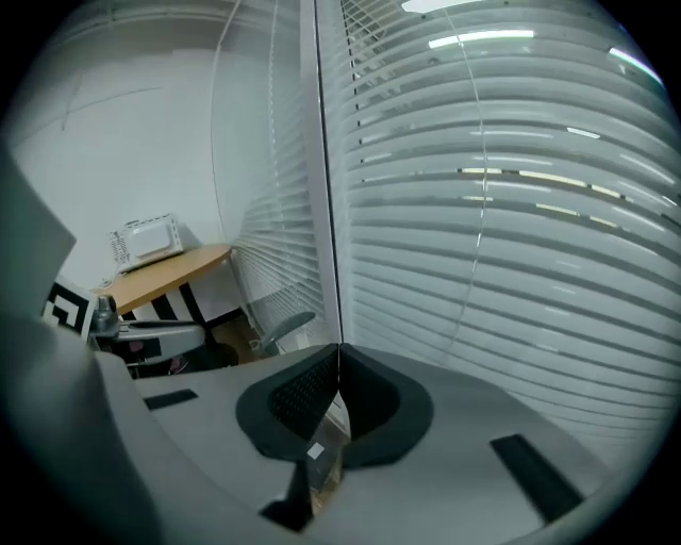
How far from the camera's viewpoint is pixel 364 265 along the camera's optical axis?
0.19m

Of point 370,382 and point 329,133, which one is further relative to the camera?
point 329,133

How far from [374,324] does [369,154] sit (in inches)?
8.01

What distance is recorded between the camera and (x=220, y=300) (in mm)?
1052

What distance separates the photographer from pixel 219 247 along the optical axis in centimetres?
70.1

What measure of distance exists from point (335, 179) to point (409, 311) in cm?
17.1

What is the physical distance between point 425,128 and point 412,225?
3.38 inches

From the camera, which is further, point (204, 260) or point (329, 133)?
point (204, 260)

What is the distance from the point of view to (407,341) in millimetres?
179

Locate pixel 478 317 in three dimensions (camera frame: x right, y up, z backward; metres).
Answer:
(0.121, -0.044, -0.115)

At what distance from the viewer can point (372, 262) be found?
0.18 metres

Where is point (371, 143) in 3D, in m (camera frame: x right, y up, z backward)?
(0.029, 0.125, -0.135)

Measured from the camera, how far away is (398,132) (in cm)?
11.4

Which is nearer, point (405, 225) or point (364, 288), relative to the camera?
point (405, 225)

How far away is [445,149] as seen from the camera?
9.6 centimetres

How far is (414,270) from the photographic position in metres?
0.15

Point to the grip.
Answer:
(285,323)

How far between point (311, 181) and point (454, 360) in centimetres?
27.7
